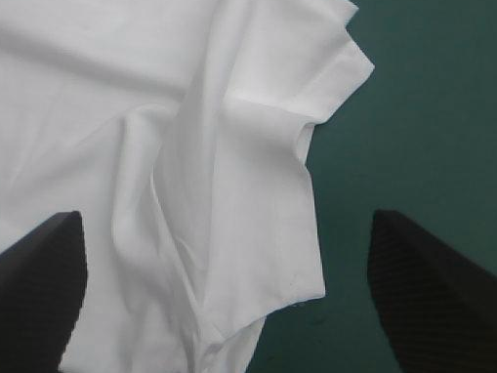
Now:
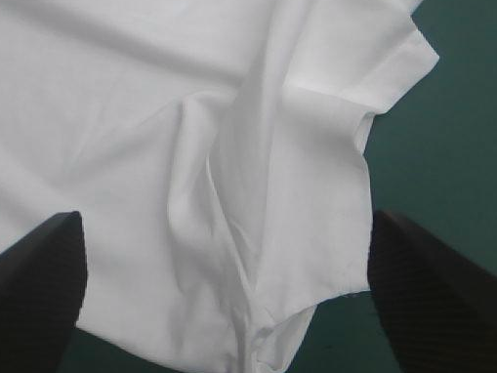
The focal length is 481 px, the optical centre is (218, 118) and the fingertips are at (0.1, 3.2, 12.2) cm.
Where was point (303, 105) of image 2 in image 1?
[245, 116]
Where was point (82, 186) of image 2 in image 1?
[21, 208]
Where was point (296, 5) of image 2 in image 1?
[234, 18]
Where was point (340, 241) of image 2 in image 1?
[286, 251]
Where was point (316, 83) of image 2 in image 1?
[257, 95]
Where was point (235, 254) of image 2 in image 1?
[182, 271]
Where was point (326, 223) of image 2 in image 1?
[272, 233]
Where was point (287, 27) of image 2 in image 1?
[226, 41]
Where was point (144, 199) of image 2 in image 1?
[88, 218]
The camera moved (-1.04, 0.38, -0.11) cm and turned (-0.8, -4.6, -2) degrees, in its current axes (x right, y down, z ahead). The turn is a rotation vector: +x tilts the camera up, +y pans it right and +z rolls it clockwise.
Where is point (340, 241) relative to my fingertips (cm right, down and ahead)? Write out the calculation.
Same point in image 1: (286, 251)
Lens distortion: small, but the shift is too small to rely on once the turn is undone
Depth ≈ 26.5 cm
Right of the camera = (x - centre x) · depth / focal length = (340 - 218) · 26.5 / 481 = 6.7 cm
Down from the camera = (y - centre y) · depth / focal length = (241 - 118) · 26.5 / 481 = 6.8 cm
From the fingertips = (right, down, depth) - fingertips = (6.7, 6.8, 26.5) - (0.1, 3.2, 12.2) = (6.6, 3.6, 14.3) cm
Would the fingertips close on that exact spot? no
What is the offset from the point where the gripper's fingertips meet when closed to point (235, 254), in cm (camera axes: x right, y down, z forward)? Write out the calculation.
Same point in image 1: (182, 271)
Lens distortion: small
With the camera's turn undone = (182, 271) rotated by (0.8, 4.6, 2) degrees = (216, 262)
Parallax in x = 216 - 235 = -19 px
Pixels from centre = 216 - 218 = -2 px
Depth = (focal length · move right - pixels from centre · move ahead) / parallax = (481 · (-1.04) - (-2) · (-0.11)) / (-19) = (-500.24 - 0.22) / (-19) = -500.46 / (-19) = 26.3 cm
Right of the camera = (x - centre x) · depth / focal length = (235 - 218) · 26.3 / 481 = 0.9 cm
Down from the camera = (y - centre y) · depth / focal length = (254 - 118) · 26.3 / 481 = 7.4 cm
From the fingertips = (right, down, depth) - fingertips = (0.9, 7.4, 26.3) - (0.1, 3.2, 12.2) = (0.8, 4.2, 14.1) cm
Would the fingertips close on that exact spot? no
